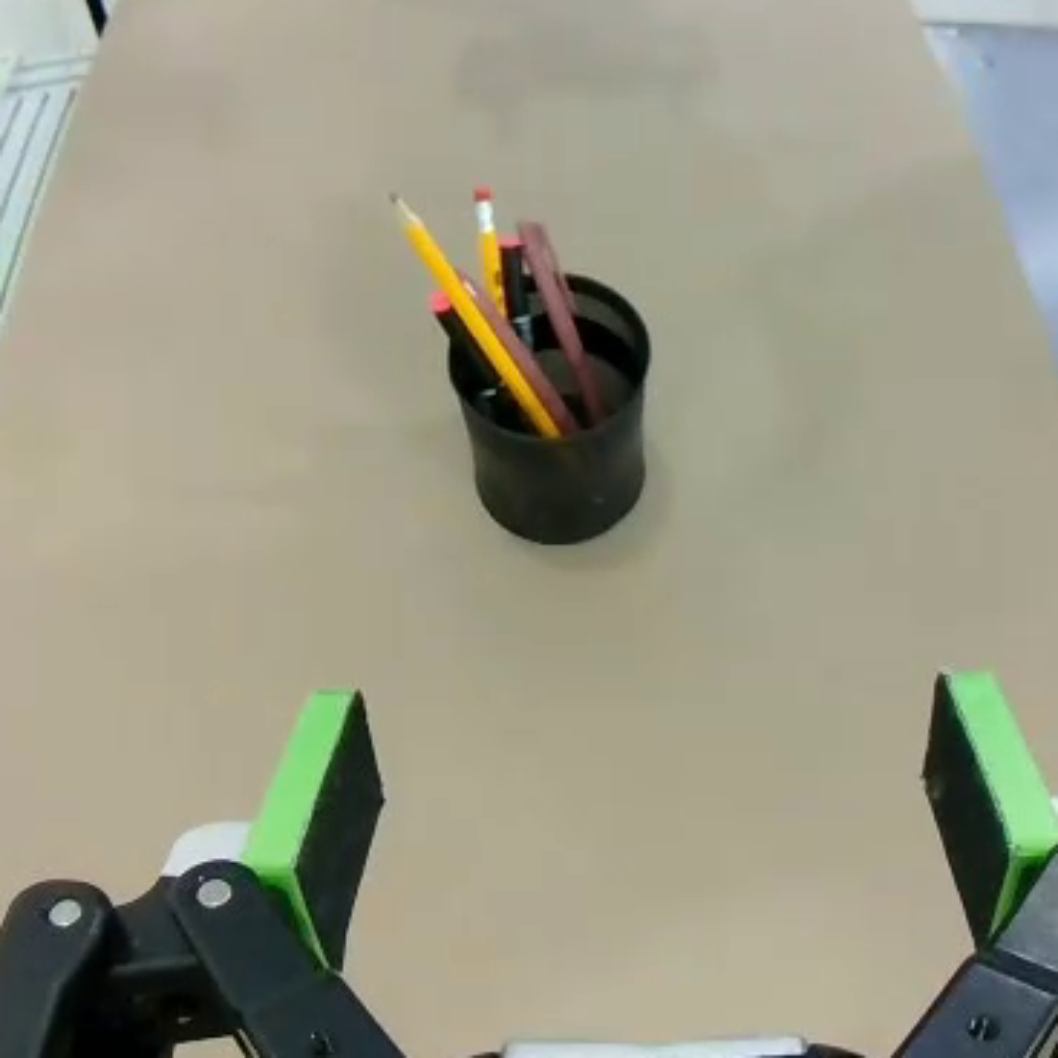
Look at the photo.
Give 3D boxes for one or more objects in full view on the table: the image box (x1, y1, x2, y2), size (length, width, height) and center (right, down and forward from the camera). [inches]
1. black pencil cup: [447, 274, 652, 545], [3.5, 3.0, 3.8], [0.6, -1.6, 18.0] in

